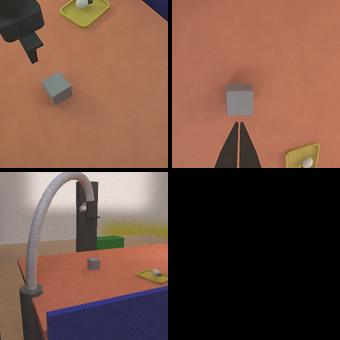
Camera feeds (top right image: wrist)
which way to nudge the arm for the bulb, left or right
right
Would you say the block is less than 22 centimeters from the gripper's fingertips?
yes
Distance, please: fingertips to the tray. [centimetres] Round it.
about 35 centimeters
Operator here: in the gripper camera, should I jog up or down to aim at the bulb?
down
